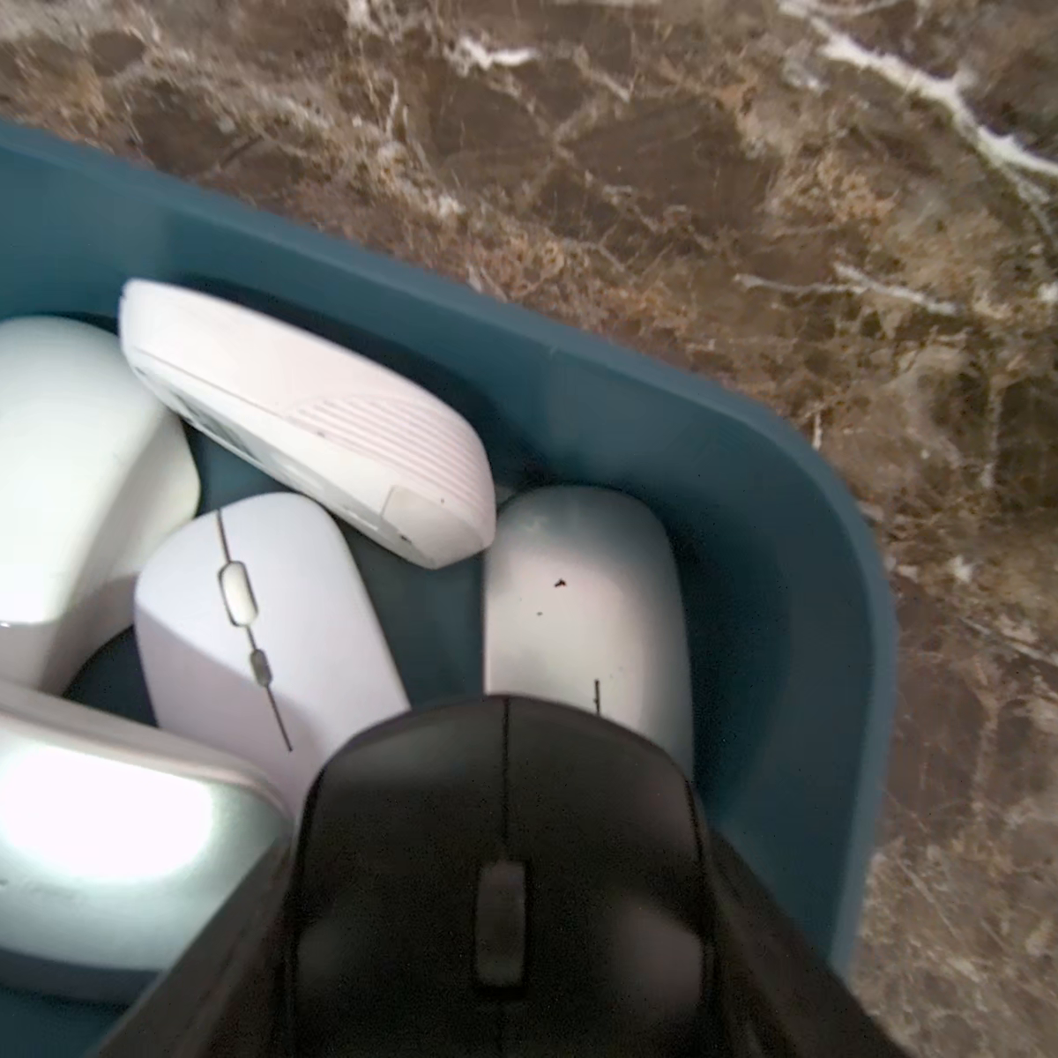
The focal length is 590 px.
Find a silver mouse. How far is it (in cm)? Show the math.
Pixel: (584, 629)
Opposite edges: (484, 633), (685, 630)
Size in pixels = sqrt((685 - 484)**2 + (633 - 630)**2) = 201 px
Physical size ~ 5.4 cm
Distance = focal length * physical size / size in pixels = 590 * 5.4 / 201 = 15.9 cm
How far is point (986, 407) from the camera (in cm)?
20.9
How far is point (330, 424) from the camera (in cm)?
12.1
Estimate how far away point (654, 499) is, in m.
0.169
